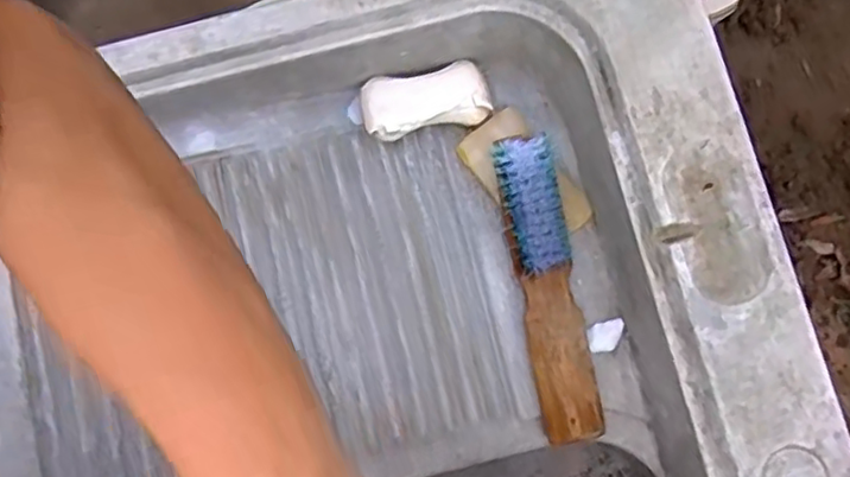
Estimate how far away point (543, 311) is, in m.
0.477
